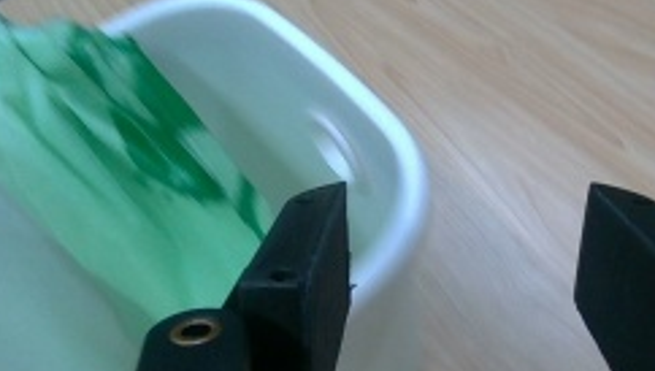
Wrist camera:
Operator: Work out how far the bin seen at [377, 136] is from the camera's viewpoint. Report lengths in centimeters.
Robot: about 15.5 cm
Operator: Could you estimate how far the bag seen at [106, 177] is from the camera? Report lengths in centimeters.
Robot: about 17.9 cm
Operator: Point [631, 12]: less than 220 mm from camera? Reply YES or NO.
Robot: NO
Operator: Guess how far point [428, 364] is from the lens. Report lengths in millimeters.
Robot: about 269 mm
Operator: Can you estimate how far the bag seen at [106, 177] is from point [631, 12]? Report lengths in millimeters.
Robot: about 338 mm
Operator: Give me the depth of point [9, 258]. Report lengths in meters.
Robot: about 0.200 m
